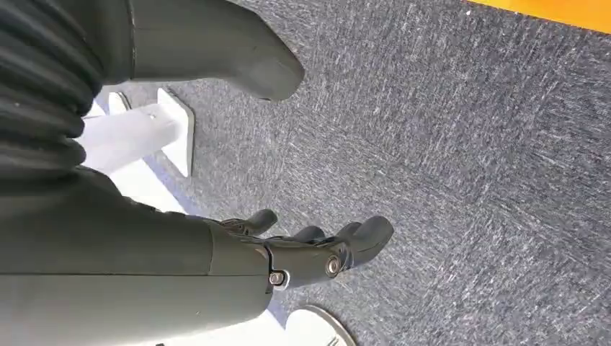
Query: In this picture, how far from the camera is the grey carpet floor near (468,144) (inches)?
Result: 18.9
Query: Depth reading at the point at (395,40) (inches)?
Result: 20.4
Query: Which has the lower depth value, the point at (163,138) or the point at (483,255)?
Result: point at (483,255)
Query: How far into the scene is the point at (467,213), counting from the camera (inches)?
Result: 20.1
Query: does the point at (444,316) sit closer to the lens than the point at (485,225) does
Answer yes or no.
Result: No.
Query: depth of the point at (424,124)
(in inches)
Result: 20.5
